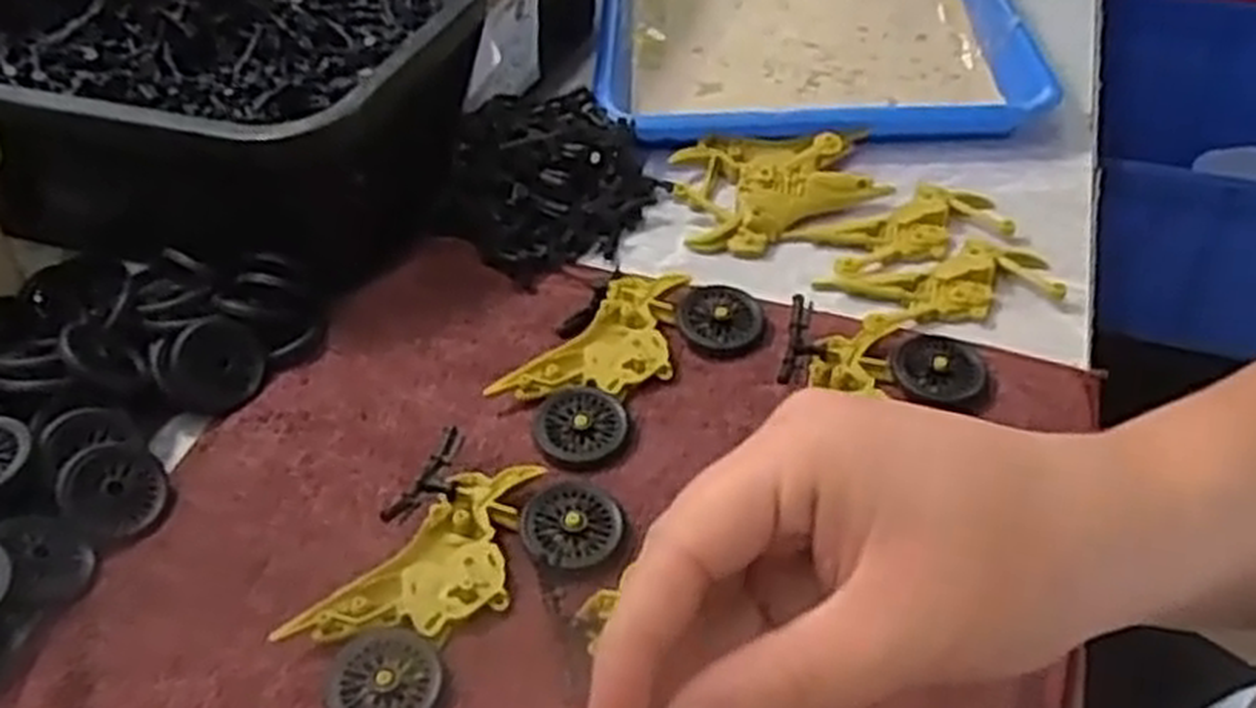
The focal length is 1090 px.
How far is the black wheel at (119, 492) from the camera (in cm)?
41.0
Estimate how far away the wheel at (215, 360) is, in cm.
45.5
